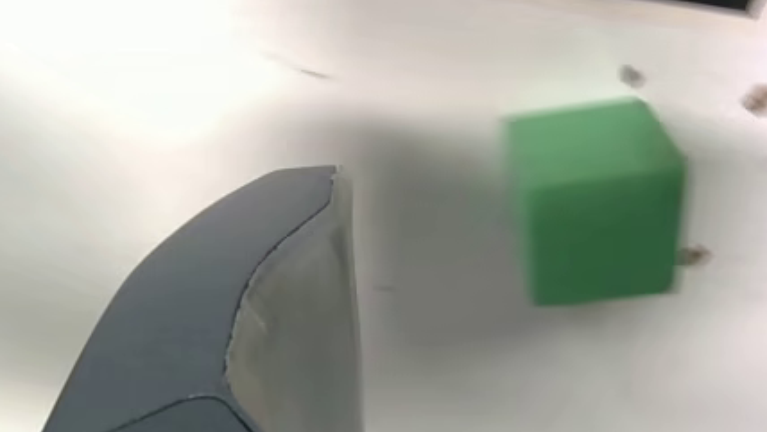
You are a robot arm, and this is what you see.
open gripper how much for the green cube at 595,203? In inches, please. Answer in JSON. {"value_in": 1.6}
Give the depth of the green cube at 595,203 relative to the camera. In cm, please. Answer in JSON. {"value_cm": 17.7}
